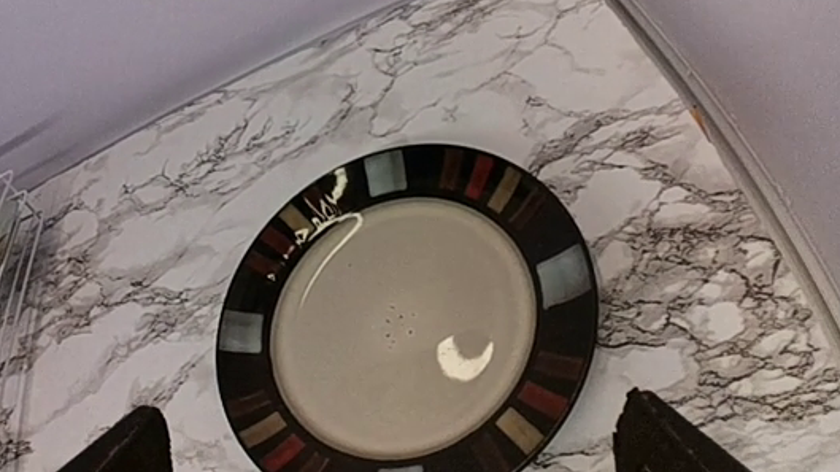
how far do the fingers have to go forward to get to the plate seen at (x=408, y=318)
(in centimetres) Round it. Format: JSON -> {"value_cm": 17}
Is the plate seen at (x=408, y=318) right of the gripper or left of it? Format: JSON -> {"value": "right"}
